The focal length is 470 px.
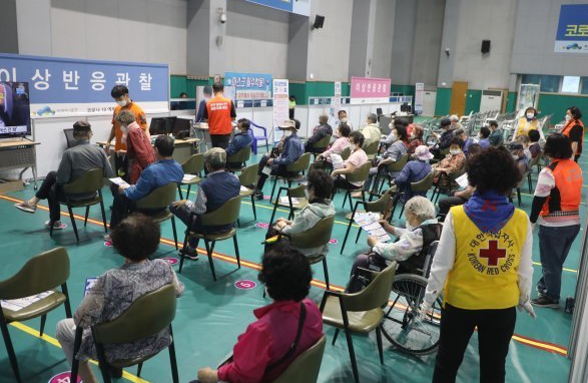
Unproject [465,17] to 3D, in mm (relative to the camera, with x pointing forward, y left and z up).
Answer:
(20223, -7375, 7480)

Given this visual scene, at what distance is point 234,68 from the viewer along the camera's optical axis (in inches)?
559

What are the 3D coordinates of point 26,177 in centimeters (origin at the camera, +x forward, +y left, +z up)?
(713, 396, 20)

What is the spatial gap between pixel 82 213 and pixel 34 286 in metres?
3.54

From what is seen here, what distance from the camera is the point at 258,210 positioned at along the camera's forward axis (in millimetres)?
6452

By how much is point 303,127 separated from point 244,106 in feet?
7.86

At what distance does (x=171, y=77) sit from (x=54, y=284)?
1034cm

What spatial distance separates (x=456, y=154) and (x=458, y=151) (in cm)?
5

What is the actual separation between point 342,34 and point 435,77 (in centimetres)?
606

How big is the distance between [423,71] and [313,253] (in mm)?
20348

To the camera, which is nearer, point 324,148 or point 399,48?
point 324,148

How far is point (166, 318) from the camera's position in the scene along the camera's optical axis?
7.79 feet

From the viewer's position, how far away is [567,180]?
11.8 feet

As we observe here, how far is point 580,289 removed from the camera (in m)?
3.15

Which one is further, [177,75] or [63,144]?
[177,75]

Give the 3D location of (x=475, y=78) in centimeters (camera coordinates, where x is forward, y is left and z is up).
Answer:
(2046, -790, 491)

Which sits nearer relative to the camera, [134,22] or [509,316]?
[509,316]

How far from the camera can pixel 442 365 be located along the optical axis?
225cm

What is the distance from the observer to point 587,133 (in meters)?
18.4

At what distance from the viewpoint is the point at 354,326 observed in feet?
9.18

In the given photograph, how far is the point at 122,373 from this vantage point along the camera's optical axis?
113 inches

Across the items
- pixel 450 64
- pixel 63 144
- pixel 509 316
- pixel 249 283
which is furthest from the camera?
pixel 450 64

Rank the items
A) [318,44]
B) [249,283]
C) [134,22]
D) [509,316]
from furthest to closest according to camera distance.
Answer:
[318,44], [134,22], [249,283], [509,316]
